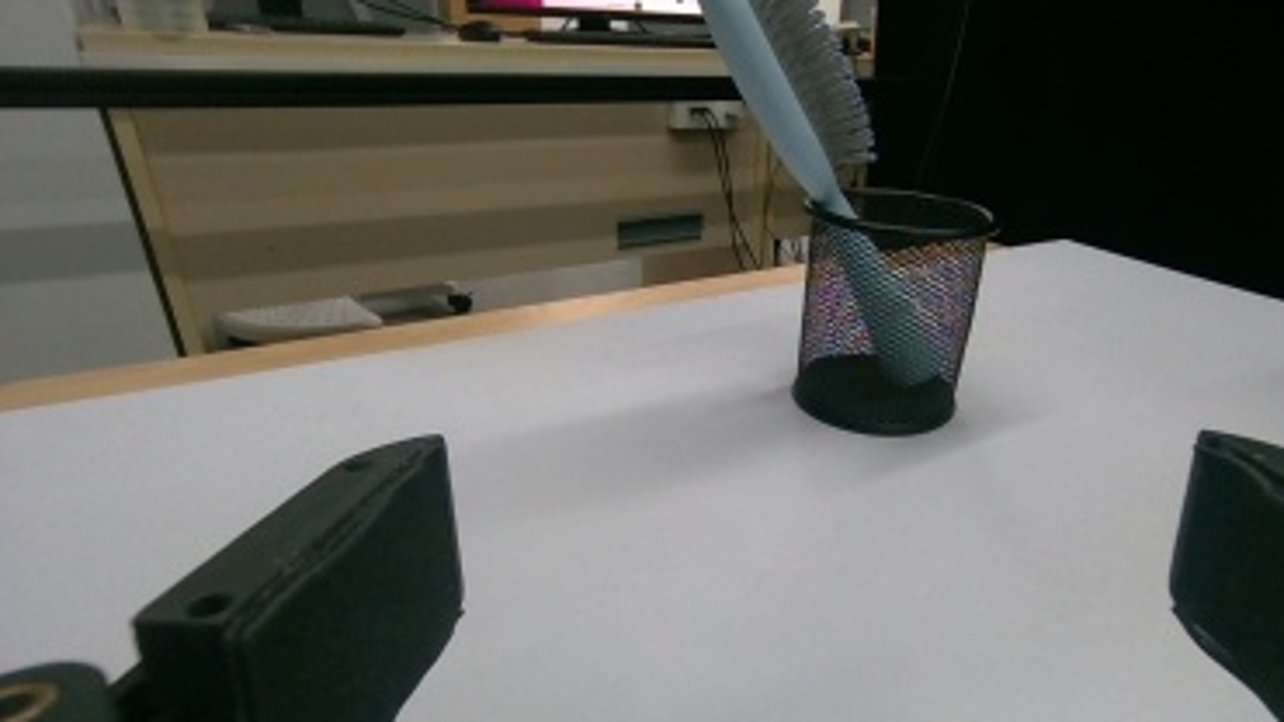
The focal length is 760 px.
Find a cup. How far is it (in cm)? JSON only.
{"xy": [893, 279], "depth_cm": 32.4}
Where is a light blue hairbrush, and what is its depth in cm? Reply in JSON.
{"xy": [775, 39], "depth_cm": 28.6}
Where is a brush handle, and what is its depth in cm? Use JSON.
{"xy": [897, 331], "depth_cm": 33.6}
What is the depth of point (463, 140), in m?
1.352
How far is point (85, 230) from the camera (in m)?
1.094
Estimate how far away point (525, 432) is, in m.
0.344
